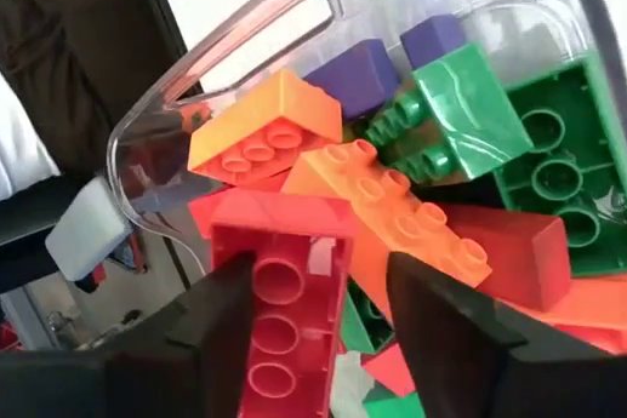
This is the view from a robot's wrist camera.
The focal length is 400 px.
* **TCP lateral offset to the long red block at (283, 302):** Left by 12 mm.
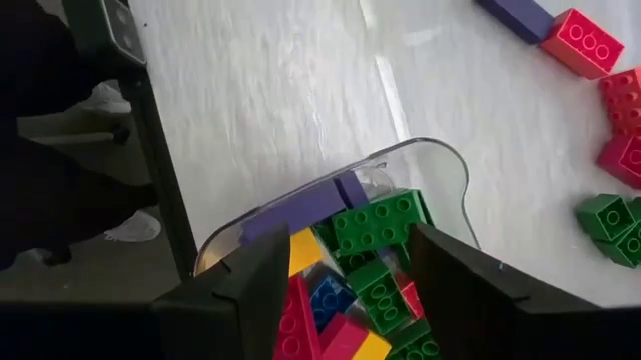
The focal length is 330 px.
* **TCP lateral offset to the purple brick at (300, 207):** Left by 26 mm.
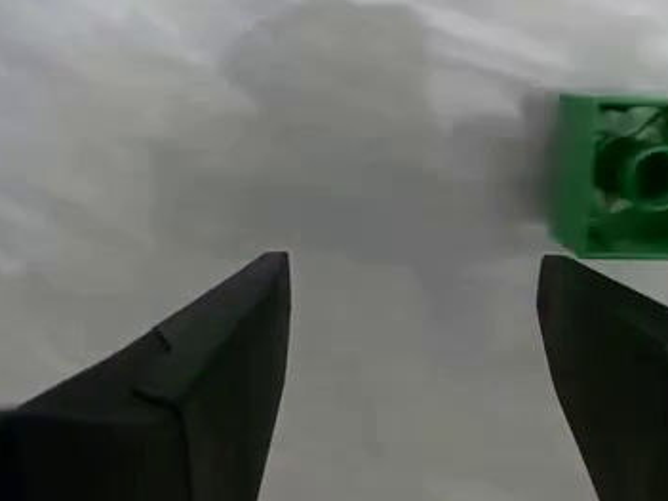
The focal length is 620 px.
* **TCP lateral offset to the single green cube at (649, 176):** Right by 48 mm.
